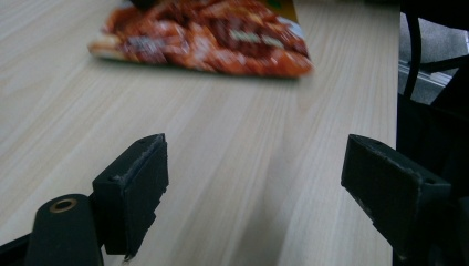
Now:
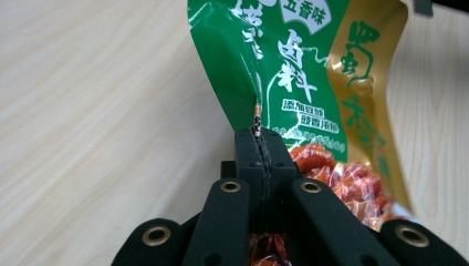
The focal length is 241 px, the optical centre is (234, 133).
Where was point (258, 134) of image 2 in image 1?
out of view
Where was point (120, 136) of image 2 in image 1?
[61, 14]
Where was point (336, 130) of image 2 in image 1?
out of view
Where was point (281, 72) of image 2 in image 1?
out of view
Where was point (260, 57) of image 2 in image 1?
out of view
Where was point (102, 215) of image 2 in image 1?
[45, 61]
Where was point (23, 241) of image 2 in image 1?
out of view
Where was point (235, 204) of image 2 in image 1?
on the gripper
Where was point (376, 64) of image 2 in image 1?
out of view
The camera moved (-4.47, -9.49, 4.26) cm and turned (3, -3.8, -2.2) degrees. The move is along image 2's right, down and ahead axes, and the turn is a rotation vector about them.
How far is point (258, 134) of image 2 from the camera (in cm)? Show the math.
In image 1: out of view, so can't triangulate
Depth ≈ 10.4 cm
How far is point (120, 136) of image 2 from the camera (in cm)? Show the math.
In image 1: (61, 14)
Lens distortion: small
Corrected for the turn = (61, 14) rotated by (-3, 3.8, 2.2) degrees = (92, 28)
Shift in y = 28 - 136 = -108 px
Pixels from centre = 28 - 133 = -105 px
Depth = (focal length * move down - pixels from centre * move ahead) / shift = (241 * (-9.49) - (-105) * 4.26) / (-108) = (-2287.09 - (-447.3)) / (-108) = -1839.79 / (-108) = 17.0 cm
